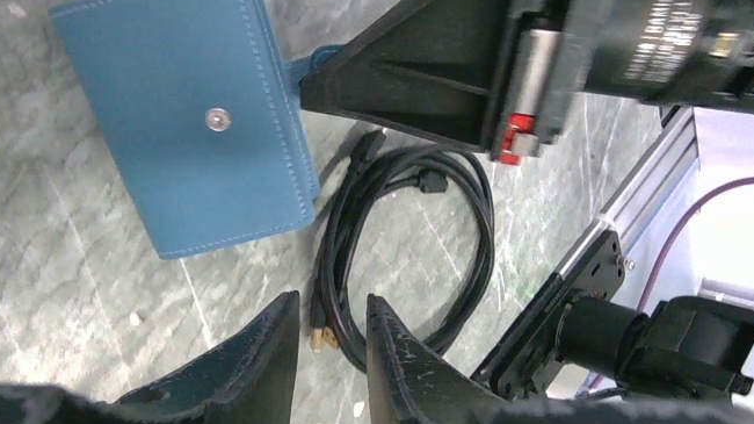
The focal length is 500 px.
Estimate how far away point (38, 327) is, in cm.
20.7
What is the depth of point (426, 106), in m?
0.201
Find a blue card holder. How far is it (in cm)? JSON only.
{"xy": [171, 44], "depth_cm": 18.0}
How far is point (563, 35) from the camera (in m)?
0.157
